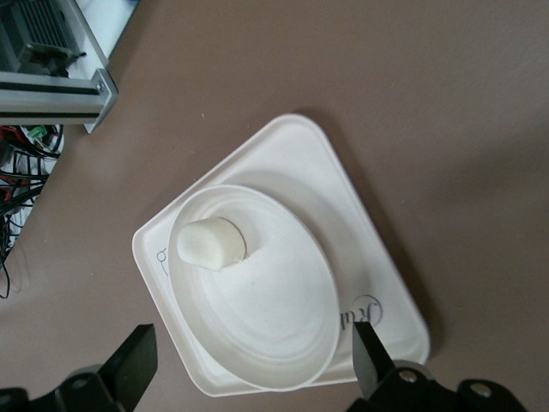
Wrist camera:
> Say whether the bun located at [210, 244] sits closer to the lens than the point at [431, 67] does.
Nope.
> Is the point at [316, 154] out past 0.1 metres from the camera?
Yep.
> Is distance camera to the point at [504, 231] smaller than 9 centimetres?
Nope.
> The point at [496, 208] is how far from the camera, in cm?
20.4
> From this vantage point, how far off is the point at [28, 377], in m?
0.842
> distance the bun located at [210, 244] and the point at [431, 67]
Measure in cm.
21.5
